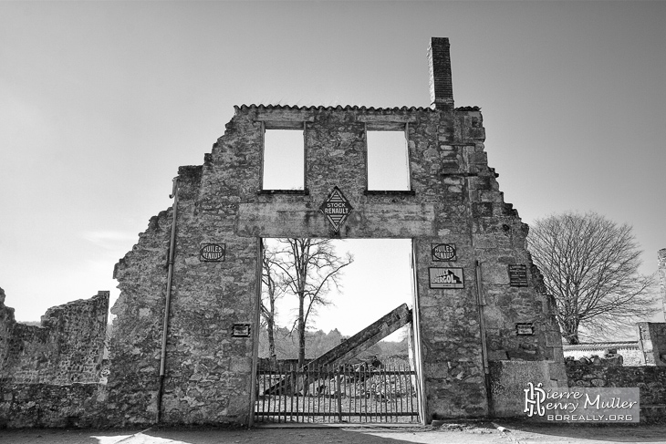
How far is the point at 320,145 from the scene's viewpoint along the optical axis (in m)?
10.5

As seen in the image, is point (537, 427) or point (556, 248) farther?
point (556, 248)

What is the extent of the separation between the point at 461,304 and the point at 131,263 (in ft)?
23.3

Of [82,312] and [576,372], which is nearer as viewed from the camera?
[576,372]

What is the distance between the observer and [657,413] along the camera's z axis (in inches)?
363

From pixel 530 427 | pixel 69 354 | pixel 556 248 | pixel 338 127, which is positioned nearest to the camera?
pixel 530 427

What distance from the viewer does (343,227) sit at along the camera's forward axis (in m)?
10.0

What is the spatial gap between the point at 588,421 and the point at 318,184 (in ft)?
24.1

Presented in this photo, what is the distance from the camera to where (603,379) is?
9.35 metres

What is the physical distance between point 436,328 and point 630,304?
24.5m

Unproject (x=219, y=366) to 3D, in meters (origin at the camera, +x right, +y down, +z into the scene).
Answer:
(-2.31, 2.93, 9.29)

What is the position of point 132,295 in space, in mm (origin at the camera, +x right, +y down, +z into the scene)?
(-4222, 1558, 9641)

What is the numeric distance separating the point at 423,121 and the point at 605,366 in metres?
6.50

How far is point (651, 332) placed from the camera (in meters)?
19.1

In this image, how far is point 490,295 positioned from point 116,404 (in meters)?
7.97

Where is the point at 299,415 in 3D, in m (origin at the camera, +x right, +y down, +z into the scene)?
(-0.73, 4.23, 10.00)

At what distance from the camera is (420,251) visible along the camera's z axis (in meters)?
10.0

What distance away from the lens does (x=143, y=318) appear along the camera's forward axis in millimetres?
9539

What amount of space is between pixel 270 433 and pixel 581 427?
6.10m

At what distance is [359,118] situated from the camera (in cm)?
1067

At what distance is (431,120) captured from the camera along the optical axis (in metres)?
10.8

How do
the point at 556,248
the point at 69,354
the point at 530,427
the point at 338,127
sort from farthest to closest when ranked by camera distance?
the point at 556,248 > the point at 69,354 > the point at 338,127 > the point at 530,427

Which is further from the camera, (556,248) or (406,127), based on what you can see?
(556,248)
